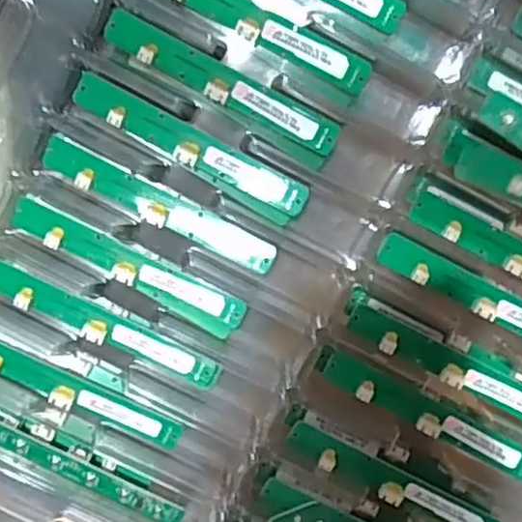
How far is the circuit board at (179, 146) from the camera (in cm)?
38.3
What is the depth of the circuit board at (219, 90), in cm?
38.0
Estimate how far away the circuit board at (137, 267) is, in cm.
39.0
